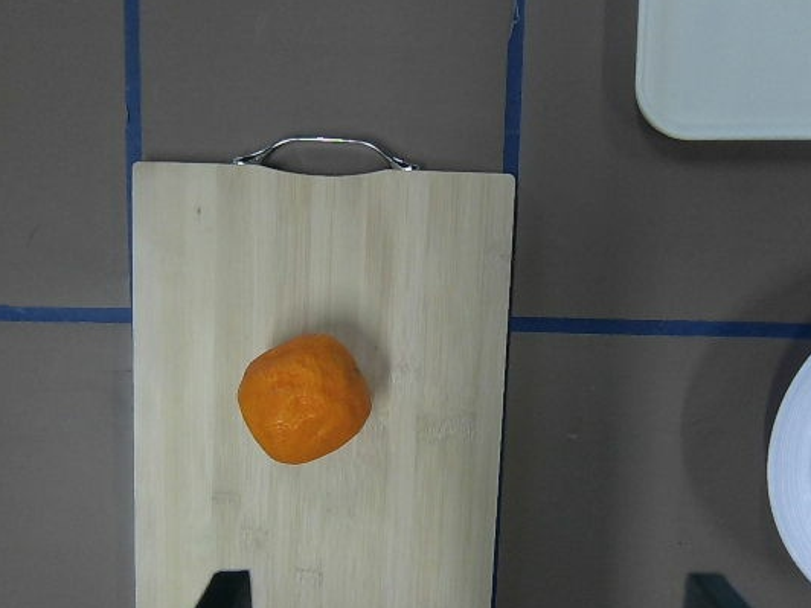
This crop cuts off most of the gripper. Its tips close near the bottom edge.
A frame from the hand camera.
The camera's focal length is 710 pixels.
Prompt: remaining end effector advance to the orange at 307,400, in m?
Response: 0.234 m.

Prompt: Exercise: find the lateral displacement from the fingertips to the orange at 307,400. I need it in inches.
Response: That's 2.7 in left.

